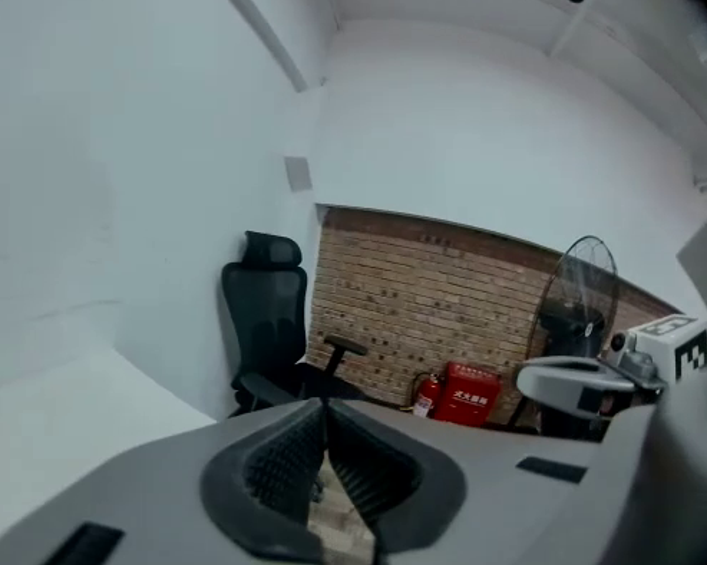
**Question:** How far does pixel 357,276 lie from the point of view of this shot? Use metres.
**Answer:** 1.471 metres

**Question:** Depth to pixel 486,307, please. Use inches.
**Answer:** 52.8 inches

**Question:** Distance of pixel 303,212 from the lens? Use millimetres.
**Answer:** 1288 millimetres

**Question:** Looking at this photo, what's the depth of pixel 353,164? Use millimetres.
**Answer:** 1256 millimetres

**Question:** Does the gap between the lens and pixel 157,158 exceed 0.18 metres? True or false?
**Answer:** True

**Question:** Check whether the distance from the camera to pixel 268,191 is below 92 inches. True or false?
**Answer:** True

